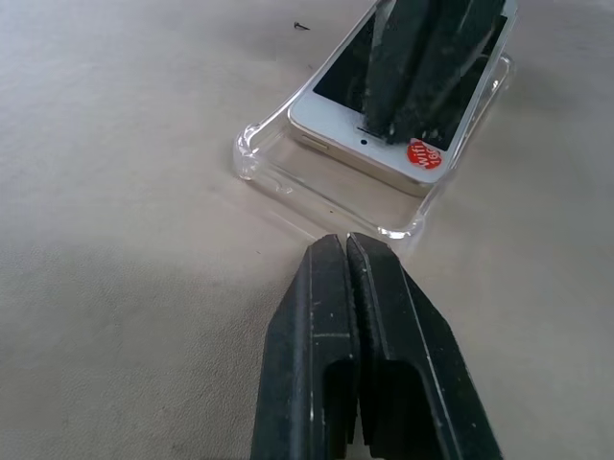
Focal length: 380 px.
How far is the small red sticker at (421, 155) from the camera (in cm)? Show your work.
Actual size: about 1.1 cm
Edge pixels: (408, 146), (437, 166)
Size in the image = sqrt((437 - 408)^2 + (166 - 146)^2) = 35 px
Depth = focal length * actual size / size in the image = 380 * 1.1 / 35 = 11.9 cm
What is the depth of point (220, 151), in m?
0.12
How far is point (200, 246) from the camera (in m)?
0.10
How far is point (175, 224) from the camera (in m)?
0.11
